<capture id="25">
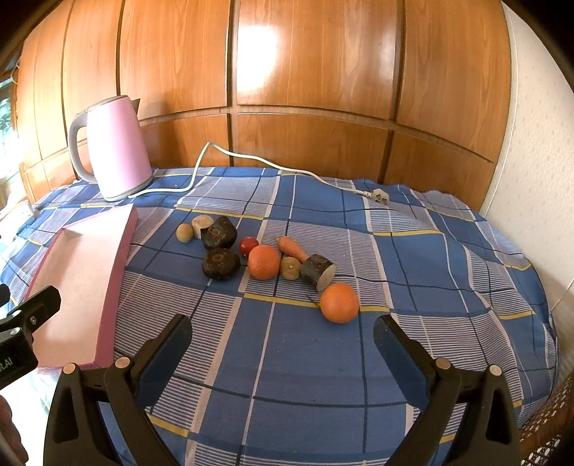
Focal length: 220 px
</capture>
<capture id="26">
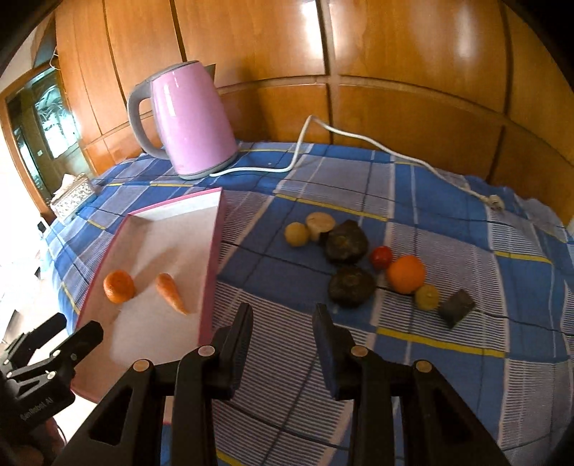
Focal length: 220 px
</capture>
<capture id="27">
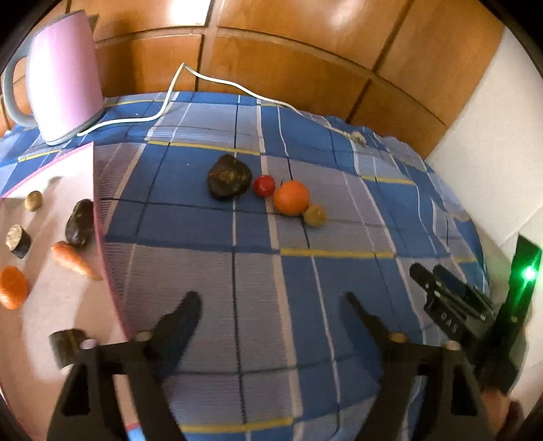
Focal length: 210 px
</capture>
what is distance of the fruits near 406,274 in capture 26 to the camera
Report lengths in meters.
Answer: 0.180 m
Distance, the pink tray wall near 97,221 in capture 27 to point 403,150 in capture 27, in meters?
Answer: 0.691 m
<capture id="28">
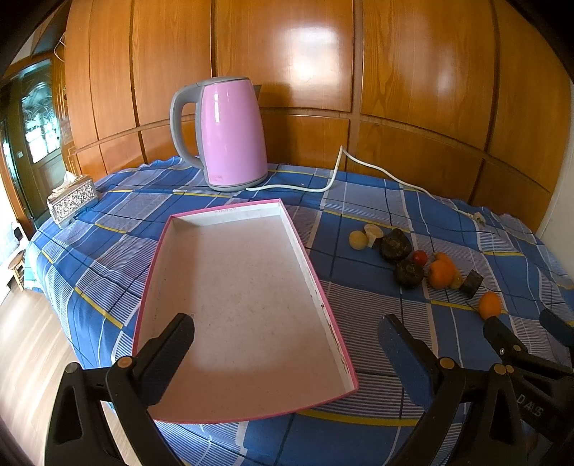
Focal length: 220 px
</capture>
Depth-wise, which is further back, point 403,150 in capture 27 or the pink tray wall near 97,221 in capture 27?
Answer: point 403,150 in capture 27
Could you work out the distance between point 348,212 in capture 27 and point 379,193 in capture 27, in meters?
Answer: 0.109 m
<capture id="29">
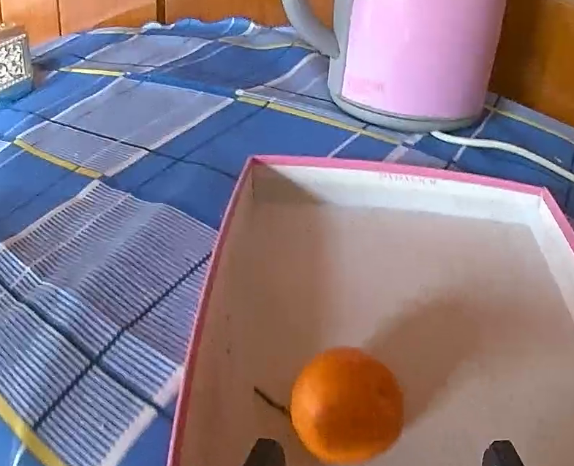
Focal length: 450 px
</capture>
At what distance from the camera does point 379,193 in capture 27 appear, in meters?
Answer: 0.319 m
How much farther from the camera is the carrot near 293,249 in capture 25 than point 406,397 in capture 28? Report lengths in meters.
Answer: 0.134 m
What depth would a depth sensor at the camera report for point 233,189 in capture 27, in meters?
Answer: 0.207 m
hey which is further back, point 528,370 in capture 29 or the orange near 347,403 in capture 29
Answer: point 528,370 in capture 29
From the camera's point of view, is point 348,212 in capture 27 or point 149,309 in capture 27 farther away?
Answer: point 348,212 in capture 27
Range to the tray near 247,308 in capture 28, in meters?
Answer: 0.227 m
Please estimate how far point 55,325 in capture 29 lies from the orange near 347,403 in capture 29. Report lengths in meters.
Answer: 0.153 m
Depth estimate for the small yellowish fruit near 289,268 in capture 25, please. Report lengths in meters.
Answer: 0.245 m
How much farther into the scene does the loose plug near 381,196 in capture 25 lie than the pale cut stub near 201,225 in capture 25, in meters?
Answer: 0.108 m
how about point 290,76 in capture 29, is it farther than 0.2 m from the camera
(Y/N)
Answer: Y
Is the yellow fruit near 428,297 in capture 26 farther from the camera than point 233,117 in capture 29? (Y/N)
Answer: N
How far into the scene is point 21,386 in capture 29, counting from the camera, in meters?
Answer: 0.174 m
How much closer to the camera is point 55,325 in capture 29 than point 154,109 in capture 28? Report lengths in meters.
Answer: 0.352 m
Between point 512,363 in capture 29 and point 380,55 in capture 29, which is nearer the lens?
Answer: point 512,363 in capture 29
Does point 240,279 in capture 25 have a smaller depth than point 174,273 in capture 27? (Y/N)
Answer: N
